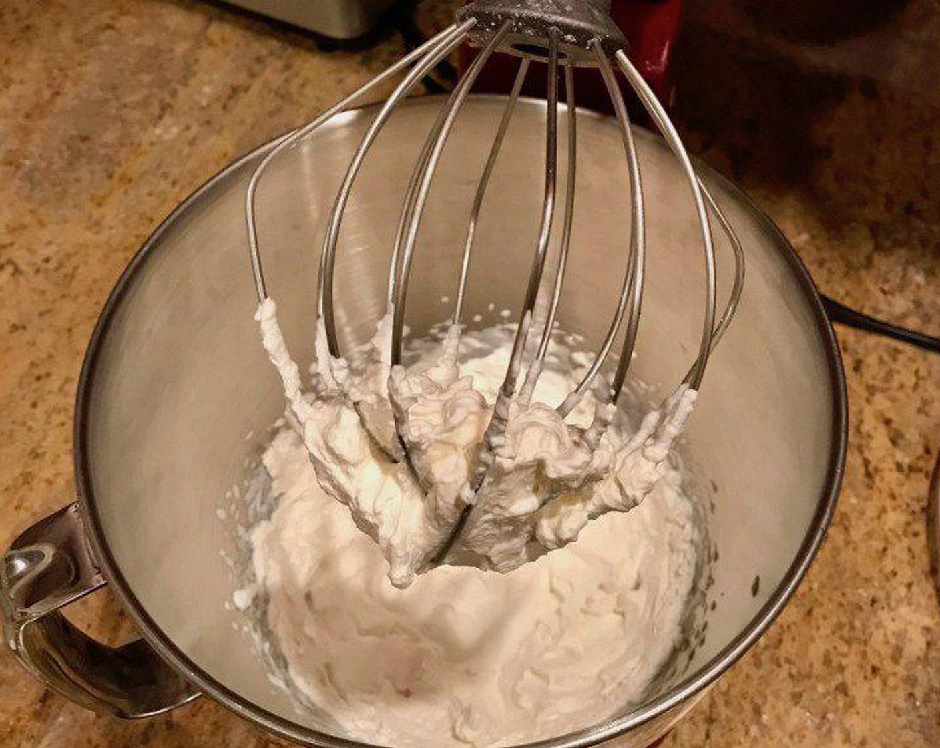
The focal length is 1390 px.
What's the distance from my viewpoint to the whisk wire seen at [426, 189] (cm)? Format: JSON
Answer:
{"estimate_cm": 33}
